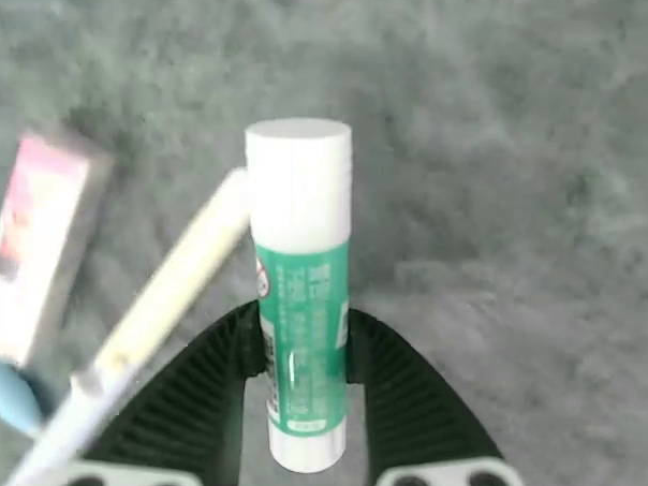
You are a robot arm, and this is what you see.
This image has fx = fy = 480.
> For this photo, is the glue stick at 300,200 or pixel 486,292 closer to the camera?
glue stick at 300,200
